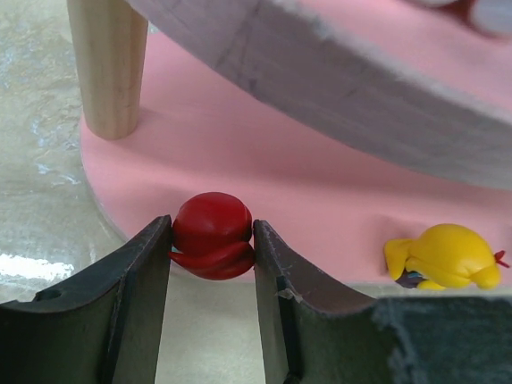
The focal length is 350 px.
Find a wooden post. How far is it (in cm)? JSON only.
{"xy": [110, 54], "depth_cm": 13.3}
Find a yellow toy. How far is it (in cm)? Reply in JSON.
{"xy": [445, 257], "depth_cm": 17.8}
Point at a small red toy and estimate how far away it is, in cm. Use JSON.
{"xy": [213, 234], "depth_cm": 12.7}
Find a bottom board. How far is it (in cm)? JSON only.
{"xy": [280, 152], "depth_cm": 22.7}
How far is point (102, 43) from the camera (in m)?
0.13
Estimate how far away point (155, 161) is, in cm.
19.9
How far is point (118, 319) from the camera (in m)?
0.07
